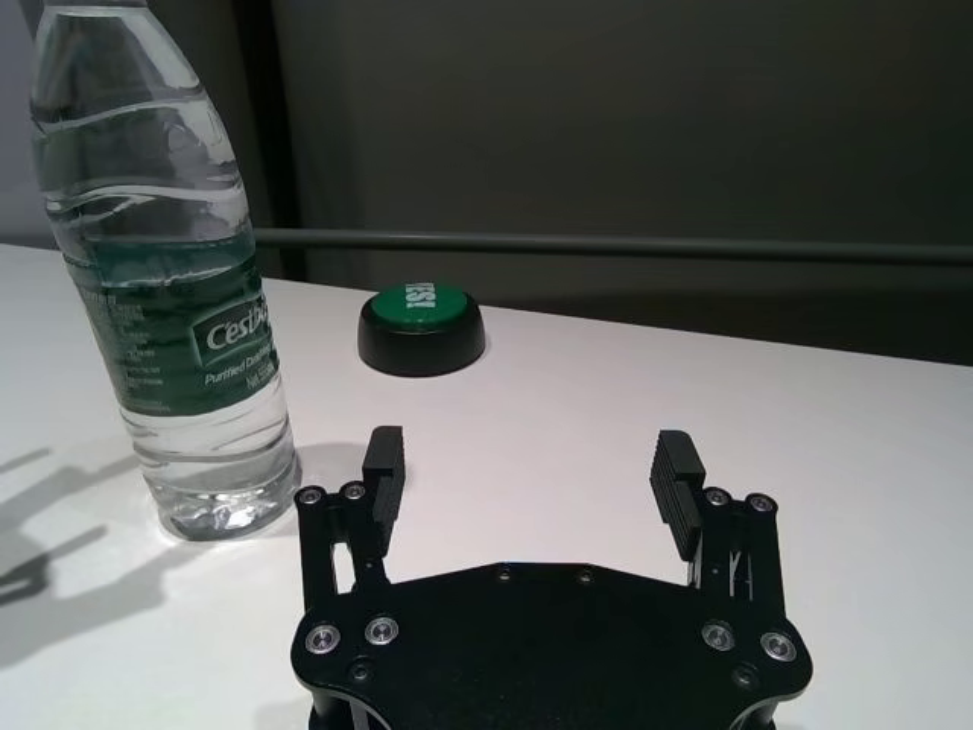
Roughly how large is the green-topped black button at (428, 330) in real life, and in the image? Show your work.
Physical size: about 7.9 cm
Opposite edges: (359, 330), (482, 330)
Size in the image = 482 - 359 = 123 px
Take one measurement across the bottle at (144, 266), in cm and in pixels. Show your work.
Physical size: about 5.9 cm
Opposite edges: (77, 287), (251, 235)
Size in the image = sqrt((251 - 77)^2 + (287 - 235)^2) = 182 px
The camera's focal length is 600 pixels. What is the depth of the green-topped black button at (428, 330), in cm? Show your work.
Distance from the camera = focal length * physical size / size in the image = 600 * 7.9 / 123 = 38.5 cm
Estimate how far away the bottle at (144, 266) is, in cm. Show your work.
Distance from the camera = focal length * physical size / size in the image = 600 * 5.9 / 182 = 19.5 cm
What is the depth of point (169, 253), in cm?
19.7
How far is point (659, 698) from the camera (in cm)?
9.2
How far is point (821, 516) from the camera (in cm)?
27.4
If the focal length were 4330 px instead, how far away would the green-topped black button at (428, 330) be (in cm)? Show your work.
Distance from the camera = focal length * physical size / size in the image = 4330 * 7.9 / 123 = 278.1 cm
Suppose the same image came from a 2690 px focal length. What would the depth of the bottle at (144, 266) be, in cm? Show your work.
Distance from the camera = focal length * physical size / size in the image = 2690 * 5.9 / 182 = 87.2 cm
